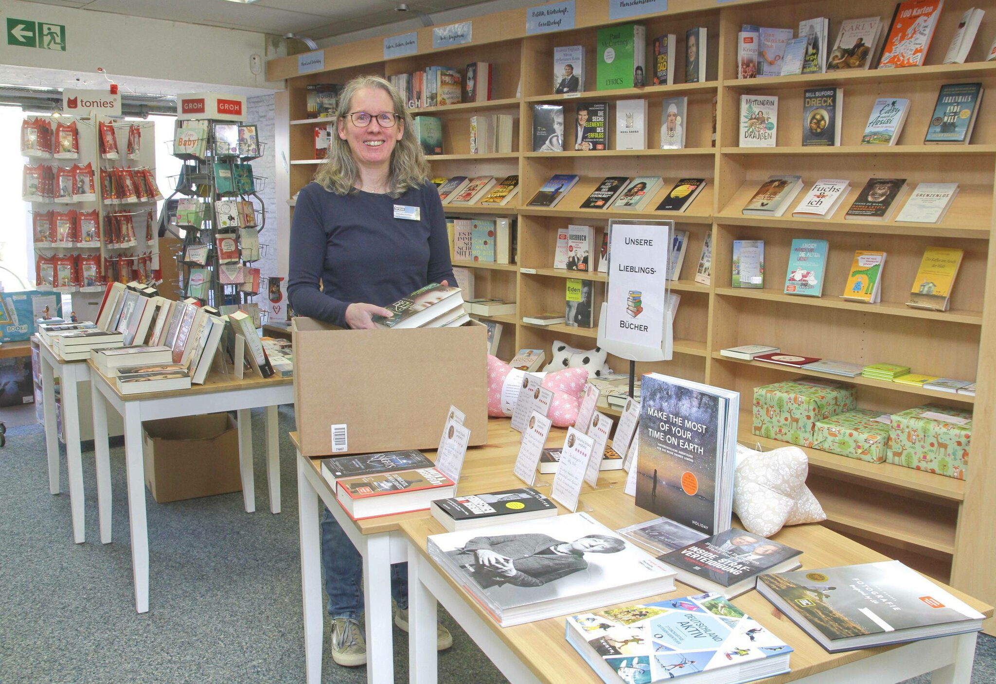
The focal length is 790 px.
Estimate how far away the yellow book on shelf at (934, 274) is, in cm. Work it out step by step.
Endpoints: (942, 247), (926, 309)
Physical size ≈ 24.5 cm
Size in pixels = √((942 - 926)² + (309 - 247)²) = 64 px
Depth = focal length × physical size / size in pixels = 790 × 24.5 / 64 = 302.4 cm
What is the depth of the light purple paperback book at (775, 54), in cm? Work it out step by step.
Endpoints: (775, 27), (775, 76)
Physical size ≈ 21.1 cm
Size in pixels = 76 - 27 = 49 px
Depth = focal length × physical size / size in pixels = 790 × 21.1 / 49 = 340.2 cm
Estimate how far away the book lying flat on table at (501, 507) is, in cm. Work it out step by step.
Endpoints: (432, 516), (549, 499)
Physical size ≈ 22.0 cm
Size in pixels = √((549 - 432)² + (516 - 499)²) = 118 px
Depth = focal length × physical size / size in pixels = 790 × 22.0 / 118 = 147.3 cm
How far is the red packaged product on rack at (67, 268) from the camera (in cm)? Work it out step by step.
Endpoints: (65, 255), (65, 287)
Physical size ≈ 20.8 cm
Size in pixels = 287 - 255 = 32 px
Depth = focal length × physical size / size in pixels = 790 × 20.8 / 32 = 513.5 cm
